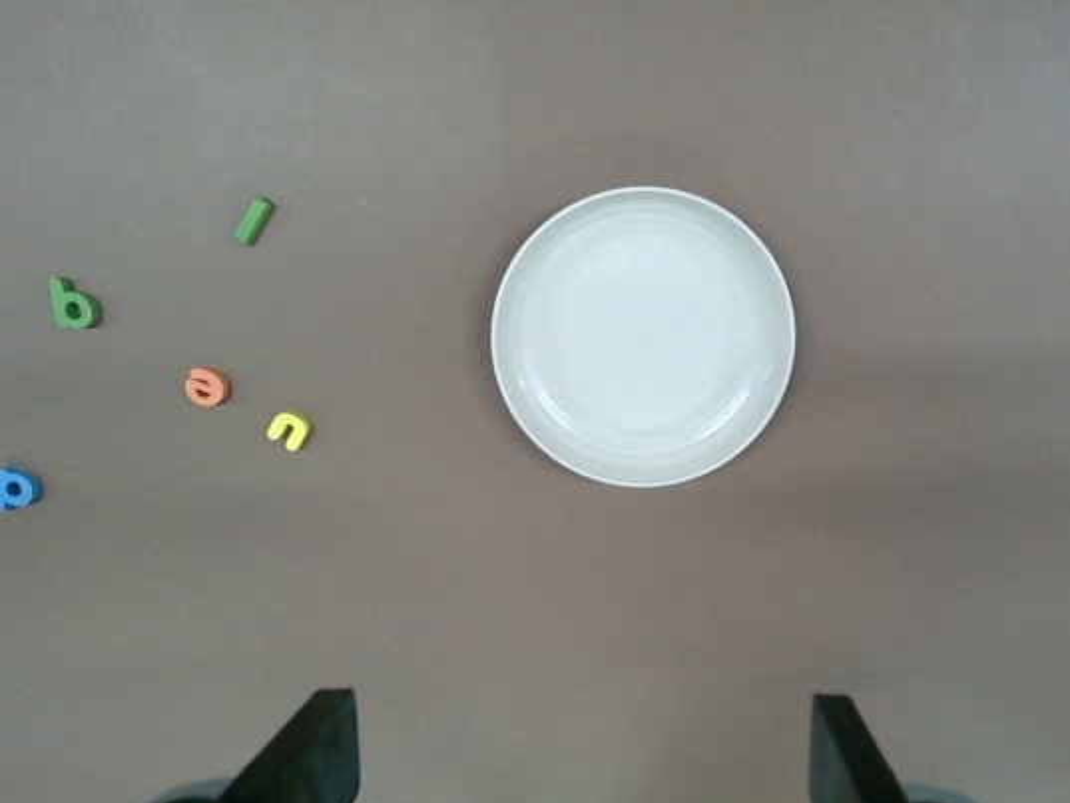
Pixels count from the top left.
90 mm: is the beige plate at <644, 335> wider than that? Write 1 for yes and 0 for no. 1
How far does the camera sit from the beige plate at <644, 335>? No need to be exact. ~520 mm
